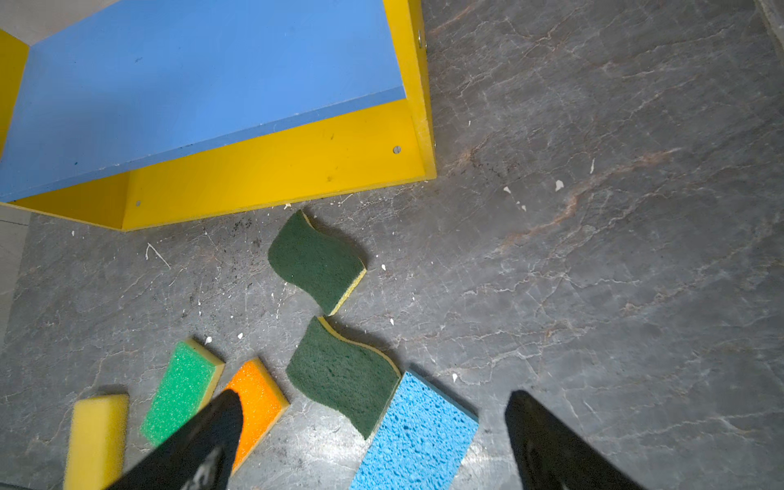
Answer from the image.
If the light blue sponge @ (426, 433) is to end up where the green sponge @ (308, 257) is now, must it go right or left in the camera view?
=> left
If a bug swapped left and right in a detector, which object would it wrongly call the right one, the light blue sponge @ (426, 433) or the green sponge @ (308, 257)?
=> the green sponge
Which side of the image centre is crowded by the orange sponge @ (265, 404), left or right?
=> left
